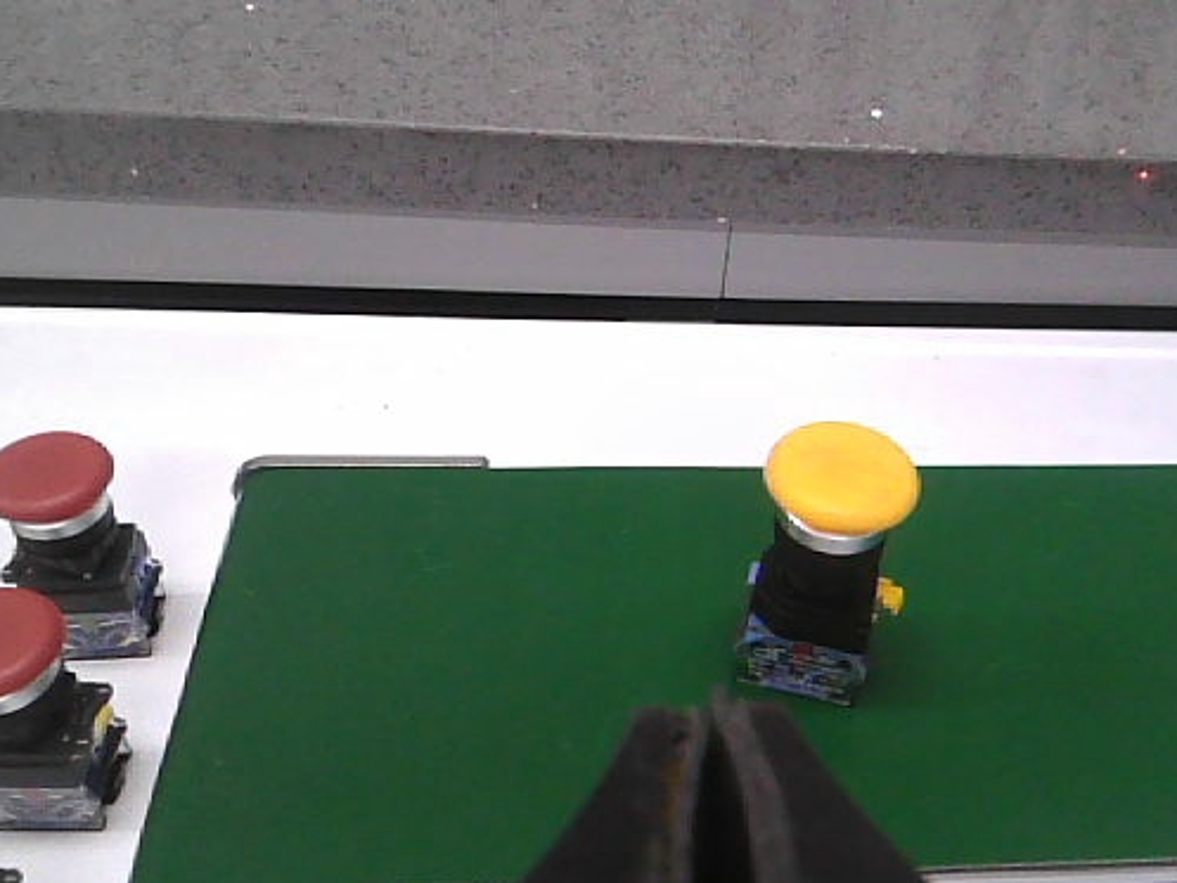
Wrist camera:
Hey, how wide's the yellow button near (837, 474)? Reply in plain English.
Best guess: 37mm.
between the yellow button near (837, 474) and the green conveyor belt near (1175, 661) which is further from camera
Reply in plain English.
Looks like the green conveyor belt.
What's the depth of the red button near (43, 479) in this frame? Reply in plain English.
Maybe 354mm.
